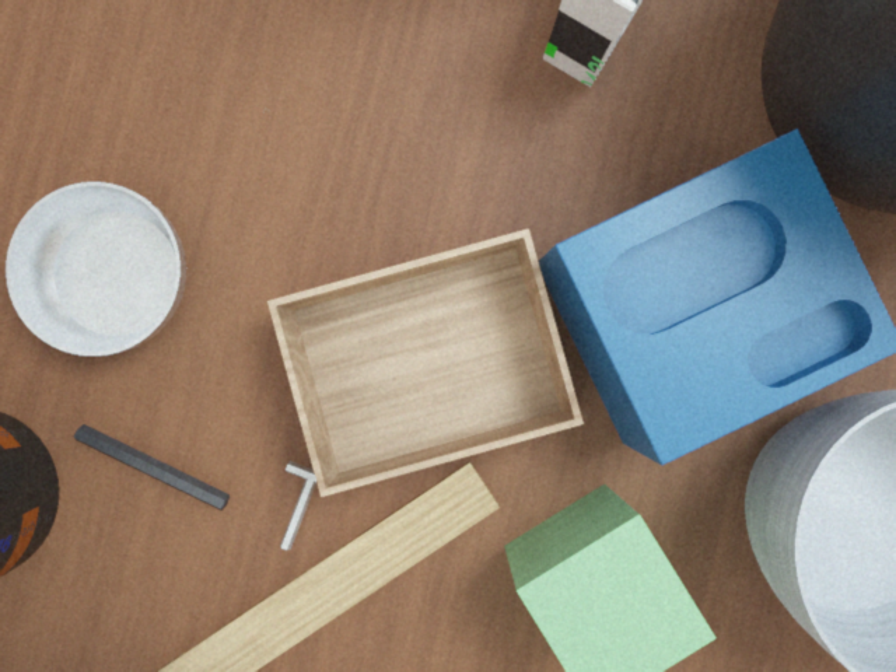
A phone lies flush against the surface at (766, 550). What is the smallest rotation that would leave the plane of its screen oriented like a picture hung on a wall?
6°
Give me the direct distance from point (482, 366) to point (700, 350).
10 cm
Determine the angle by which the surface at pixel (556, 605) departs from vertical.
90°
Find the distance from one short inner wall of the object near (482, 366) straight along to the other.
11 cm
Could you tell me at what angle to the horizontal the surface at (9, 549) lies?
86°
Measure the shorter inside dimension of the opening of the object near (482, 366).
8 cm
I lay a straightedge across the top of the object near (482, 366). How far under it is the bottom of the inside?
3 cm
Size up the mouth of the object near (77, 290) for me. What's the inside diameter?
7 cm
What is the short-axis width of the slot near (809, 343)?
2 cm
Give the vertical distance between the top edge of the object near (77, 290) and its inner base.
2 cm
